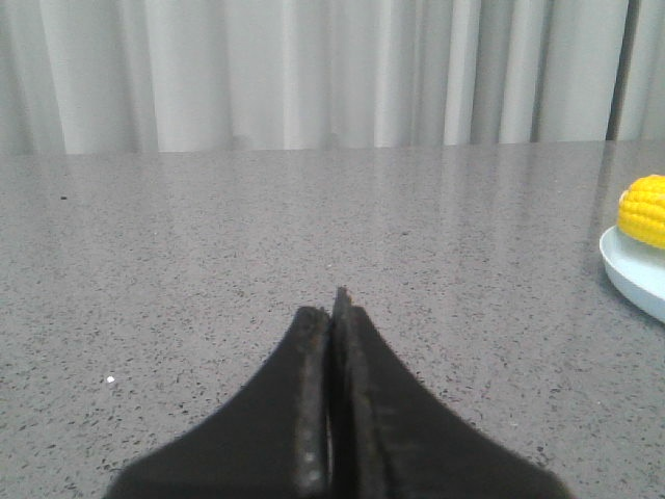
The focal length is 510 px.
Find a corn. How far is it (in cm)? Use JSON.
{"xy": [640, 220], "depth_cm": 35.2}
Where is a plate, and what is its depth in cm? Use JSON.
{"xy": [634, 264], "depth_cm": 35.9}
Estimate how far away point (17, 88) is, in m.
0.709
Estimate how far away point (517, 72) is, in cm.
72.5
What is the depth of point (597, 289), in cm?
33.3
